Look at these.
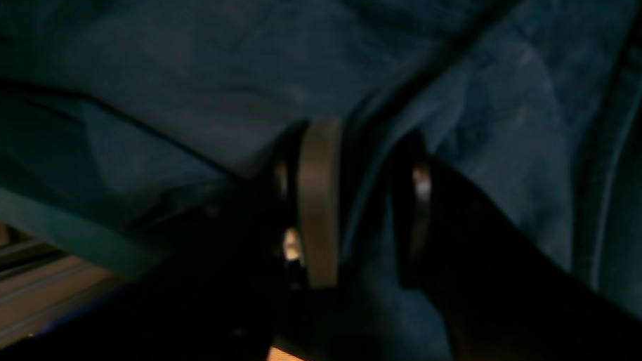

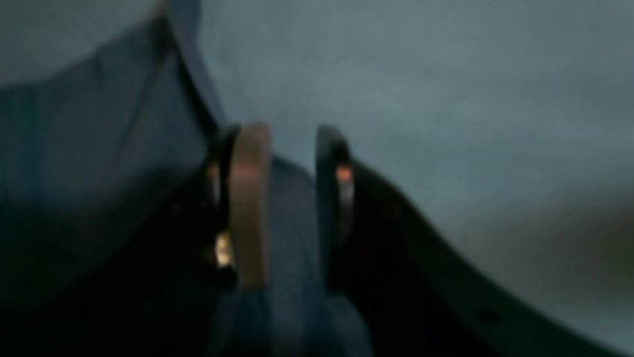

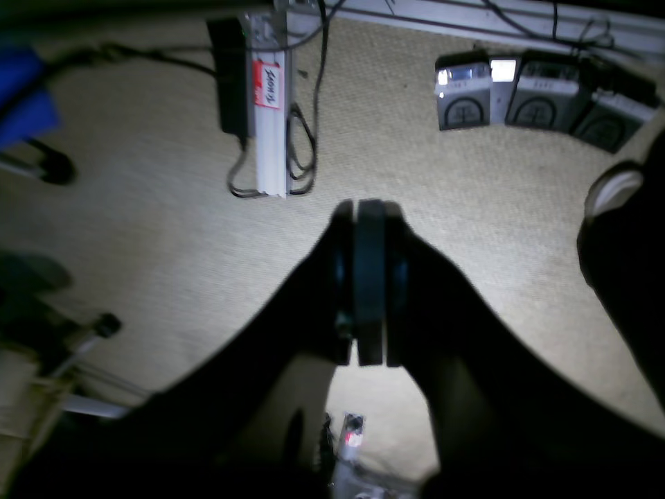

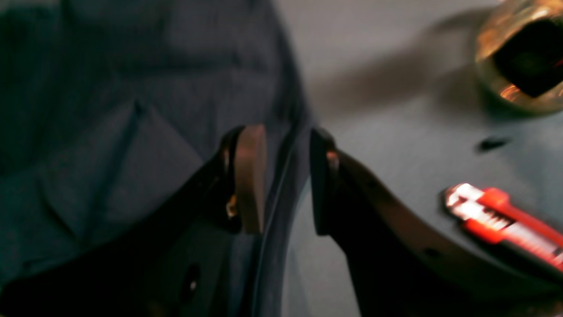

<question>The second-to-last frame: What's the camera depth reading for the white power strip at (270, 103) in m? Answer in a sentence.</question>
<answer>By my estimate, the white power strip at (270, 103) is 0.72 m from the camera.</answer>
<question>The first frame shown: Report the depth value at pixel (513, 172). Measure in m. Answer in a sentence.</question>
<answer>Relative to the camera, pixel (513, 172) sits at a depth of 0.11 m.</answer>
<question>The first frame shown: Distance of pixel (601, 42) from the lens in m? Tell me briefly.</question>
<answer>The distance between the lens and pixel (601, 42) is 0.10 m.</answer>
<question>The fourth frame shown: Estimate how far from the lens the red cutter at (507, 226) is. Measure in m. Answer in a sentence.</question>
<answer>The red cutter at (507, 226) is at a depth of 0.16 m.</answer>
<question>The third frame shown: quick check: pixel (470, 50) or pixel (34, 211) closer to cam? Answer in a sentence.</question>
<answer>Weighing pixel (470, 50) against pixel (34, 211) for camera distance, the nearer is pixel (470, 50).</answer>
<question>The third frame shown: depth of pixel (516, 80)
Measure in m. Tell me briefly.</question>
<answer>Pixel (516, 80) is at a depth of 0.61 m.</answer>
